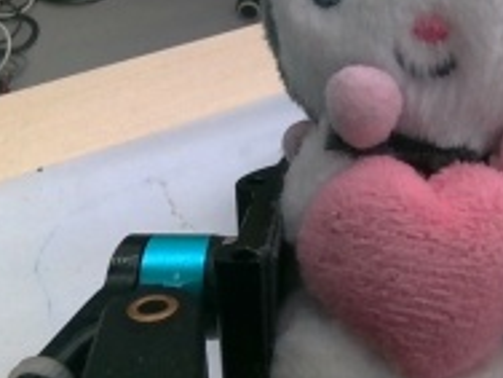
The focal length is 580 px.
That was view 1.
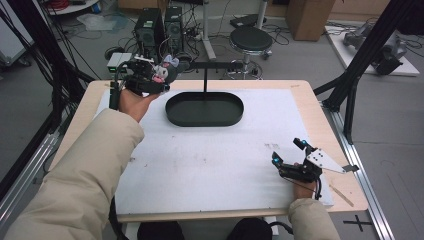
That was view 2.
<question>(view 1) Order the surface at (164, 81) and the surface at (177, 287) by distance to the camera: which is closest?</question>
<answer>The surface at (177, 287).</answer>
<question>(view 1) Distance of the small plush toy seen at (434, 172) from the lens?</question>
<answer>Approximately 7.7 centimetres.</answer>
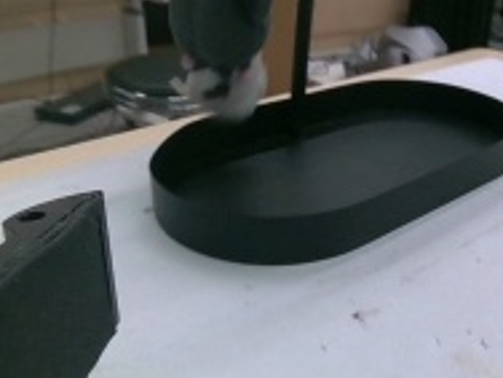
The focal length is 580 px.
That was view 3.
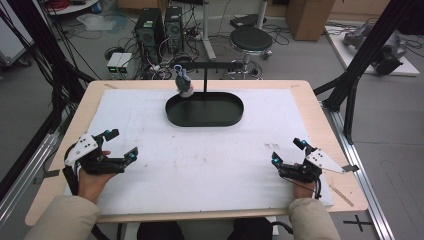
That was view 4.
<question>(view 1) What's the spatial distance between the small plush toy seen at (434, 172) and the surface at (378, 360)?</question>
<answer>Approximately 2.6 centimetres.</answer>
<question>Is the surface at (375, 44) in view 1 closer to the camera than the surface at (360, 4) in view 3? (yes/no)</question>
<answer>Yes.</answer>
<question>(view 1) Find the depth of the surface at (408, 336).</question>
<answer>Approximately 7.1 centimetres.</answer>
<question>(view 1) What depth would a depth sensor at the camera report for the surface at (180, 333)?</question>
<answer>Approximately 6.9 centimetres.</answer>
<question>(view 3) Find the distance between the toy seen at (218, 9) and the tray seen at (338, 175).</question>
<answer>Approximately 14.5 centimetres.</answer>
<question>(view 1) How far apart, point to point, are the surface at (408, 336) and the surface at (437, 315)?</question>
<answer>Approximately 0.5 centimetres.</answer>
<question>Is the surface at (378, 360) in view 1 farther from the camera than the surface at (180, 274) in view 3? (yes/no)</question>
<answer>No.</answer>
